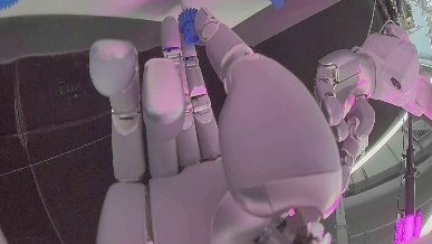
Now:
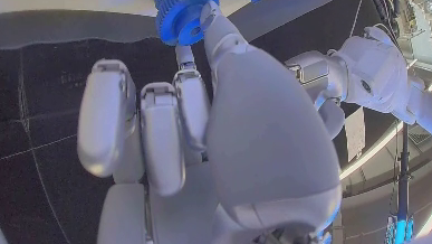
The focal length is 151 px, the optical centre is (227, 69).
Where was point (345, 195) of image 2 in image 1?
[347, 194]
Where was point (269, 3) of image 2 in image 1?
[283, 7]
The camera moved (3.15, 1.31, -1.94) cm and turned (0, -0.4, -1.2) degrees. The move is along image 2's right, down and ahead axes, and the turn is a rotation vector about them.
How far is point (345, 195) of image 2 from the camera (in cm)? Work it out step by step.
Match in image 1: (347, 194)
Lens distortion: too large to triangulate
Estimated depth ≈ 228.8 cm
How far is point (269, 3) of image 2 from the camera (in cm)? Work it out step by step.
Match in image 1: (283, 7)
Lens distortion: too large to triangulate
Estimated depth ≈ 32.6 cm
